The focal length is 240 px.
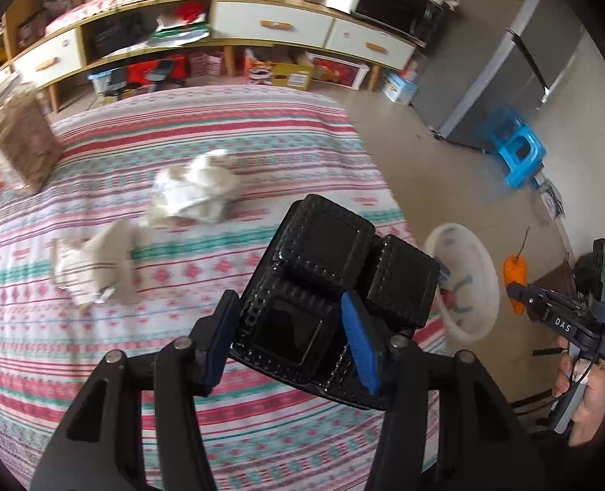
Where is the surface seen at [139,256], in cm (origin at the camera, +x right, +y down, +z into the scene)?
(-14.5, 1.1, 18.0)

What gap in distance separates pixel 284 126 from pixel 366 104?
0.978 metres

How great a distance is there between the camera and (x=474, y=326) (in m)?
0.311

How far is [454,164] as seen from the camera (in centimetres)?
106.6

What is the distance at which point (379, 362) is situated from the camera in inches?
2.67

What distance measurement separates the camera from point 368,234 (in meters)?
0.131

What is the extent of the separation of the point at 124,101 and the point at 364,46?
1.060 meters

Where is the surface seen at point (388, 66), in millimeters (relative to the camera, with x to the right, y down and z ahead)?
(464, -916, 941)

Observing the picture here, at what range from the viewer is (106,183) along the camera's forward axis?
19.3cm

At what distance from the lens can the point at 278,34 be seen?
683mm

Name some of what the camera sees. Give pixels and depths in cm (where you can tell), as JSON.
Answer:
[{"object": "peel", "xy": [514, 279]}, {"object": "black plastic compartment tray", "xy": [332, 295], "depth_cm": 11.9}, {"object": "patterned tablecloth", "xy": [181, 271], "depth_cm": 18.8}, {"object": "bin", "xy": [469, 279], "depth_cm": 37.6}, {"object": "grey fridge", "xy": [536, 67]}, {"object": "striped wrapper", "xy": [95, 263], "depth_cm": 13.8}]

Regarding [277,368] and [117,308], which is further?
[117,308]

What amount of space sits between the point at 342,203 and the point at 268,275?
0.173m

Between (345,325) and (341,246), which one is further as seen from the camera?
(341,246)

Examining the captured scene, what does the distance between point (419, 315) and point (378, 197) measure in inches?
8.00

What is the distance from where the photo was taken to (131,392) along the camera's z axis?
53 mm

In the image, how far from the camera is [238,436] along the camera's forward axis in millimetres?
142

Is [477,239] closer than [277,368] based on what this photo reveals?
No
